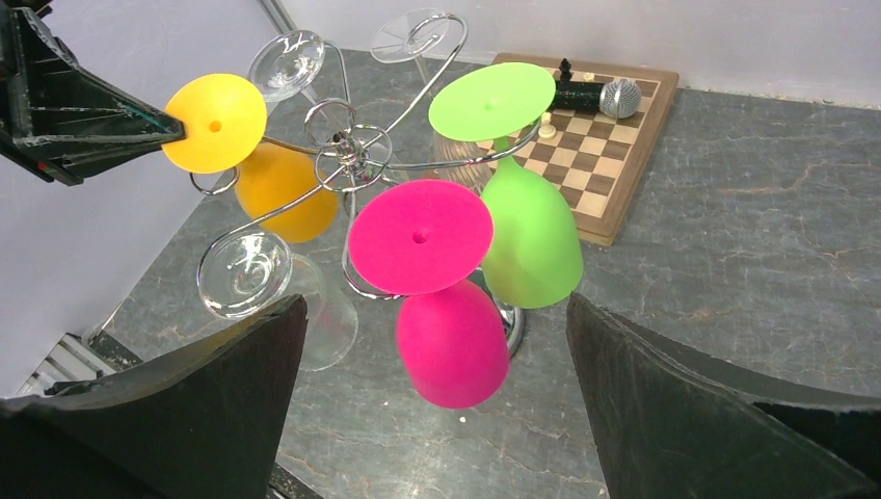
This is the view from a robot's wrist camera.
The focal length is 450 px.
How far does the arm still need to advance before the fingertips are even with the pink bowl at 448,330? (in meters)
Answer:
0.057
